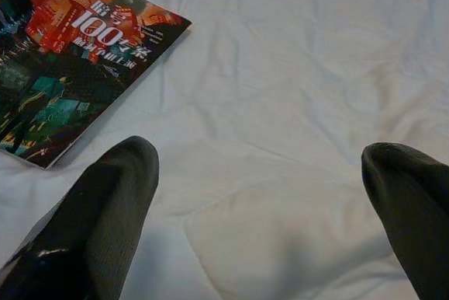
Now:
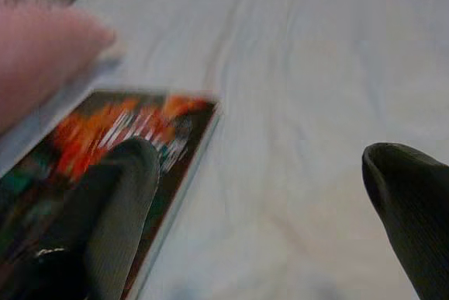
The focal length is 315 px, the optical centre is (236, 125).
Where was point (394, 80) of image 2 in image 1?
[342, 25]
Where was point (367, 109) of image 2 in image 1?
[310, 44]
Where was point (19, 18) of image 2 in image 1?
out of view
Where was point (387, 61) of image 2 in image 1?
[342, 8]
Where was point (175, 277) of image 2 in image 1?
hidden
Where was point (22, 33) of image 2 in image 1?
out of view
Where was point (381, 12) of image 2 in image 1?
out of view
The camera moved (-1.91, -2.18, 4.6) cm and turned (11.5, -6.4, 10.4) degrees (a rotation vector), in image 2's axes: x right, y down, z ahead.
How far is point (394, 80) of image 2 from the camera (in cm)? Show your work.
Match in image 1: (342, 25)
Lens distortion: small
Corrected for the turn = (342, 25) rotated by (-11.5, 6.4, -10.4) degrees = (362, 68)
Parallax in x = 362 − 394 = -32 px
Pixels from centre = 362 − 236 = 126 px
Depth = (focal length × move right − pixels from centre × move ahead) / parallax = (315 × (-1.91) − 126 × 4.6) / (-32) = (-601.65 − 579.6) / (-32) = -1181.25 / (-32) = 36.9 cm
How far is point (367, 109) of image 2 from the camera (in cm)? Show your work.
Match in image 1: (310, 44)
Lens distortion: small
Corrected for the turn = (310, 44) rotated by (-11.5, 6.4, -10.4) degrees = (335, 92)
Parallax in x = 335 − 367 = -32 px
Pixels from centre = 335 − 236 = 99 px
Depth = (focal length × move right − pixels from centre × move ahead) / parallax = (315 × (-1.91) − 99 × 4.6) / (-32) = (-601.65 − 455.4) / (-32) = -1057.05 / (-32) = 33.0 cm
